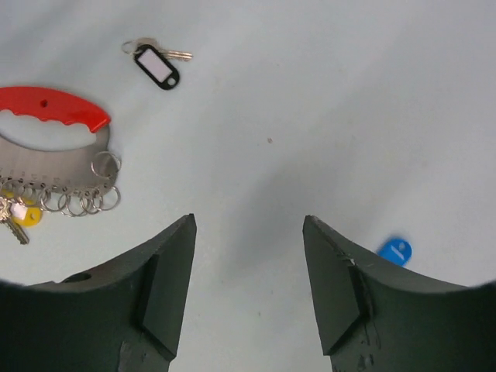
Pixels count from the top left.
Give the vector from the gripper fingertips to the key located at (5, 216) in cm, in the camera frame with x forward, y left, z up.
(10.8, 21.0, -0.8)
